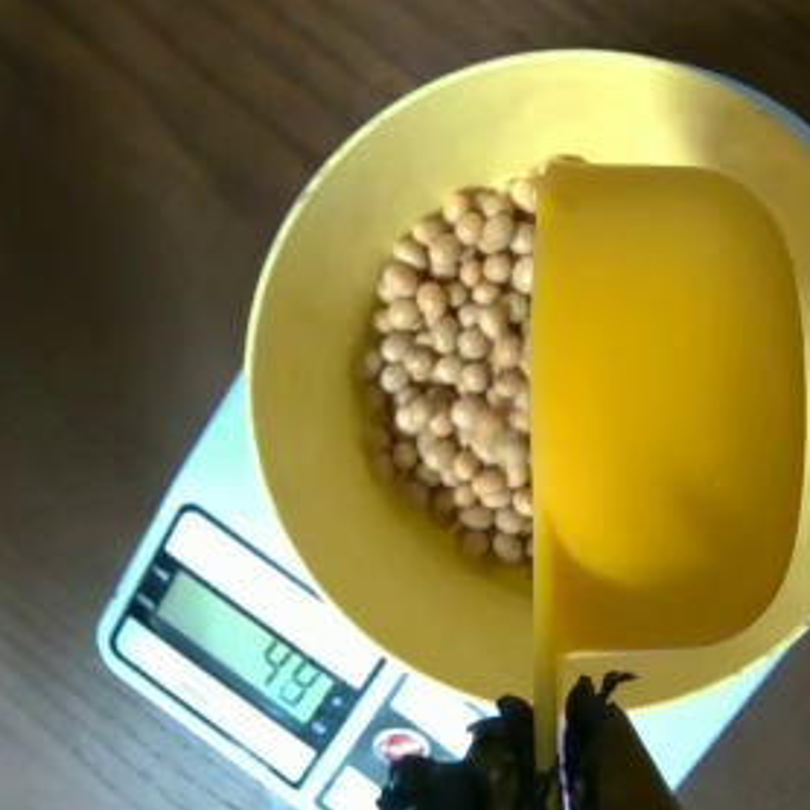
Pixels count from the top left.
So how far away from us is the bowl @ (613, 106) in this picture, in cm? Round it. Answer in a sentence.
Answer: Looking through the camera, the bowl @ (613, 106) is about 17 cm away.
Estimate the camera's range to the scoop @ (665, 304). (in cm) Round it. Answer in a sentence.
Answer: In camera coordinates, the scoop @ (665, 304) has a depth of 10 cm.
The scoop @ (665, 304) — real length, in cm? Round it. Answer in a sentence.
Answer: The true length of the scoop @ (665, 304), not its pixel size, is 6 cm.
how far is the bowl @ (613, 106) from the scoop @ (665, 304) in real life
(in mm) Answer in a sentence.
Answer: The direct distance between the scoop @ (665, 304) and the bowl @ (613, 106) works out to 80 mm.
